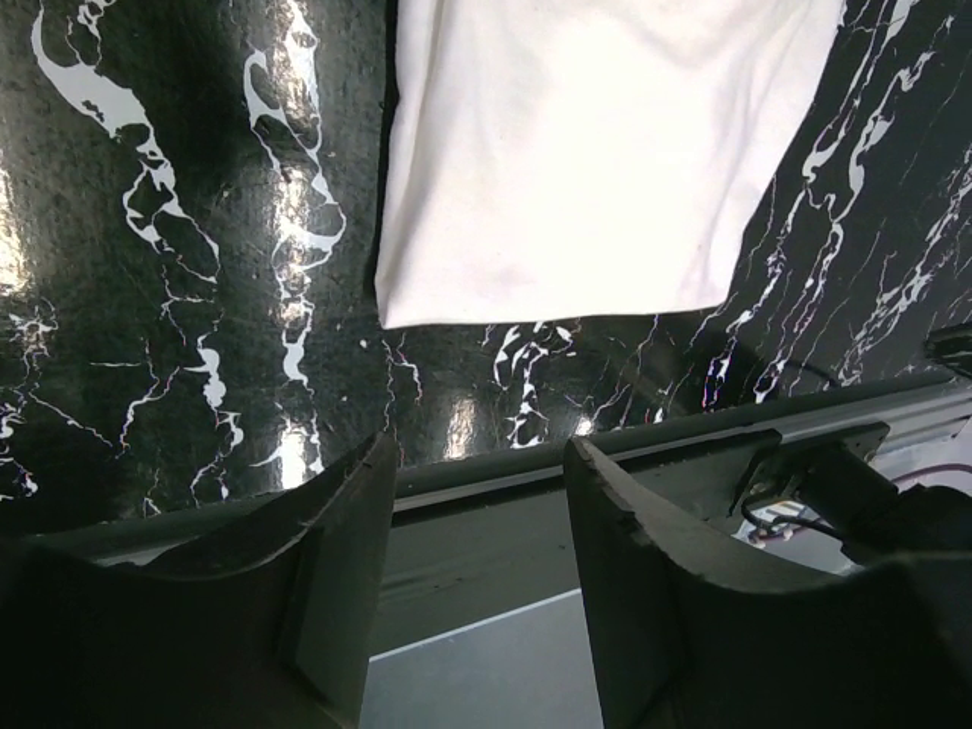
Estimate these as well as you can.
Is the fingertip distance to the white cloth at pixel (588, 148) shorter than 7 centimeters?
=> No.
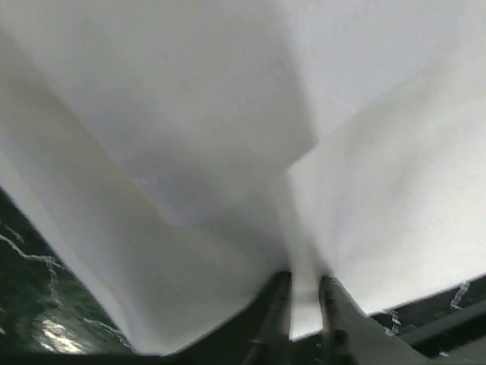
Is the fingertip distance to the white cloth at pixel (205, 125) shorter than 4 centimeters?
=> No.
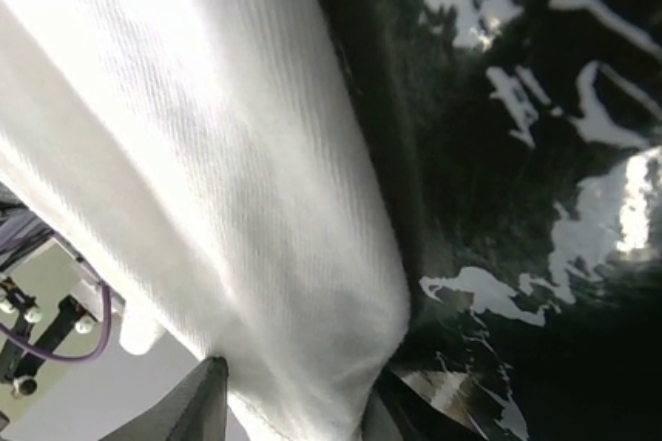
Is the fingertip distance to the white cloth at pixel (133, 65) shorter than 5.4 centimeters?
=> No.
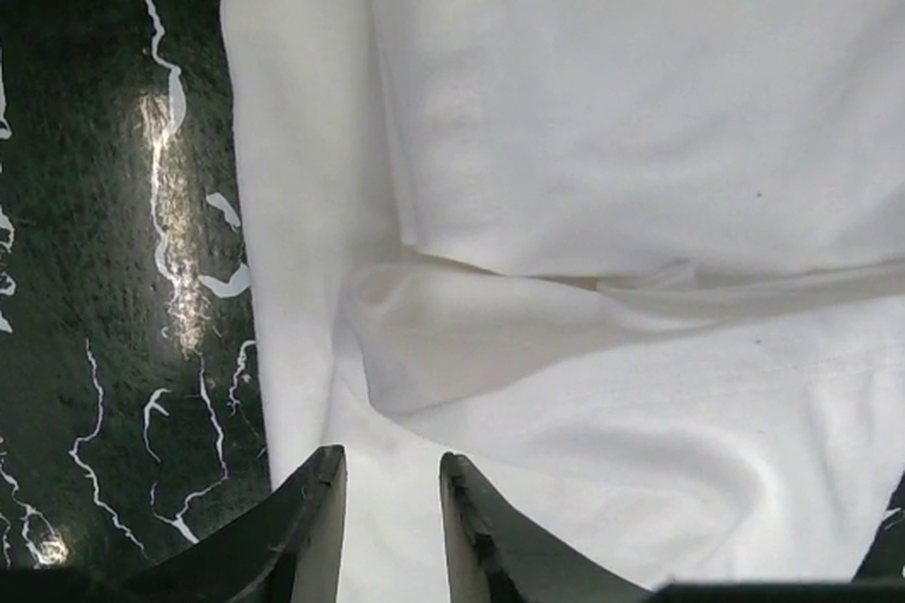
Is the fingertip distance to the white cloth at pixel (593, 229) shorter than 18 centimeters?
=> Yes.
